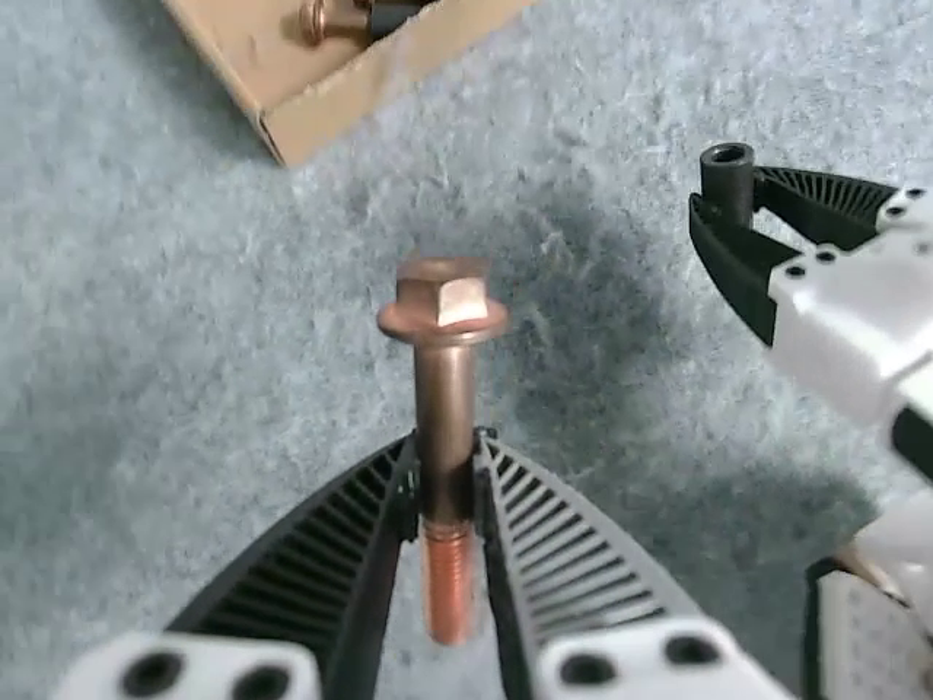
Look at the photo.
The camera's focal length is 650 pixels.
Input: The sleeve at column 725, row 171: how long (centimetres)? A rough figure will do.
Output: 3 centimetres.
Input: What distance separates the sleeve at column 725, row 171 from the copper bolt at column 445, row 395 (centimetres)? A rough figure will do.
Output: 17 centimetres.
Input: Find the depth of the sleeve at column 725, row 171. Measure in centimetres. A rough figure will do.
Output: 23 centimetres.
